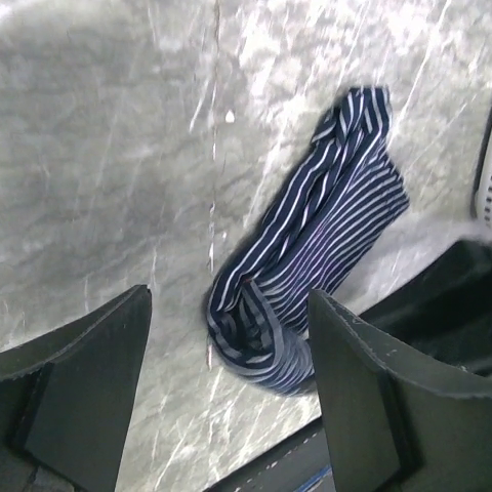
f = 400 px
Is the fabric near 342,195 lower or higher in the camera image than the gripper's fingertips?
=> higher
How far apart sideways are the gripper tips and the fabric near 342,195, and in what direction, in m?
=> right 0.067
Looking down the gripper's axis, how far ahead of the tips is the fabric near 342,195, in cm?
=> 10.8
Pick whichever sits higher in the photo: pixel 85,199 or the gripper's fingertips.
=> pixel 85,199
